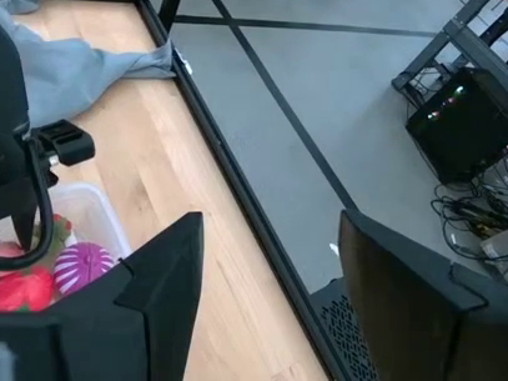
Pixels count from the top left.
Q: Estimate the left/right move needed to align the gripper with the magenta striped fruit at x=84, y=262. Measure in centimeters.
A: 14.7 cm to the left.
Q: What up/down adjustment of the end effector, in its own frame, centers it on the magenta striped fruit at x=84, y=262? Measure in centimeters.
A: 16.6 cm down.
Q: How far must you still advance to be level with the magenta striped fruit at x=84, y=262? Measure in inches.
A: 8.7 in.
